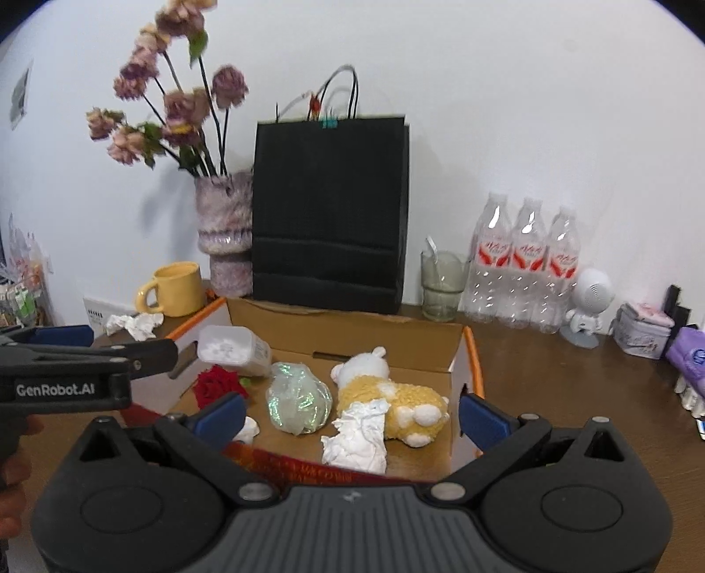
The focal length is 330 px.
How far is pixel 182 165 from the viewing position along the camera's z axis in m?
0.504

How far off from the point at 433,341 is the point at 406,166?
255 millimetres

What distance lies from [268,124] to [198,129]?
0.118 m

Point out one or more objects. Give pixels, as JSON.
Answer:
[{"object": "cardboard box", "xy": [458, 352]}]

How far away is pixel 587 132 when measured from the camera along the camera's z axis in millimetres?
395

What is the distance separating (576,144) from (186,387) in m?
0.710

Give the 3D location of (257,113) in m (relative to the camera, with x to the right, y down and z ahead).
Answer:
(-0.195, -0.414, 0.554)

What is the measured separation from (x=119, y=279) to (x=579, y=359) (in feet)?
4.110

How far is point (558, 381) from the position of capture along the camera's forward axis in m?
0.398

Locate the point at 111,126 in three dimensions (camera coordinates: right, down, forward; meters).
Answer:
(-0.482, -0.380, 0.433)

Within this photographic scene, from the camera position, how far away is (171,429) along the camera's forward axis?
0.075 meters

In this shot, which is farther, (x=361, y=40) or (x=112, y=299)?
(x=112, y=299)

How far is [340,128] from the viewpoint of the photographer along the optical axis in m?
0.438

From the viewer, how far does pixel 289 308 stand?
0.427m

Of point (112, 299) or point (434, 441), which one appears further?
point (112, 299)

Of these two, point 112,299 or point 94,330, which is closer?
point 112,299

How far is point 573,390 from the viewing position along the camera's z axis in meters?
0.376

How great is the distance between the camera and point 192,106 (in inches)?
15.06
